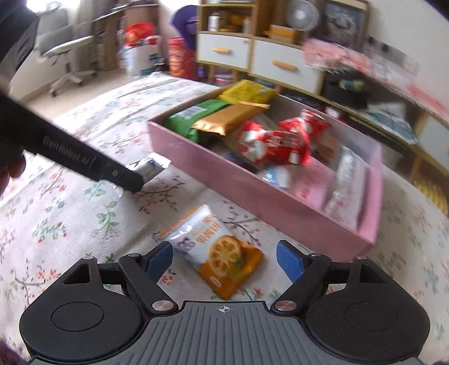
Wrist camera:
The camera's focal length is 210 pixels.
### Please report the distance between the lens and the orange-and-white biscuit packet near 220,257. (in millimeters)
That's 149 mm.

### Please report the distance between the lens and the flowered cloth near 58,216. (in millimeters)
That's 167 mm.

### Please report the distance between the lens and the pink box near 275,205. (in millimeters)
That's 167 mm.

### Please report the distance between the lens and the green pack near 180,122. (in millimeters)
That's 217 mm.

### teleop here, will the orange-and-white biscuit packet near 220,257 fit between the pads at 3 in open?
Yes

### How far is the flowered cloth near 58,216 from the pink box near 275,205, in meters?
Best guess: 0.215 m.

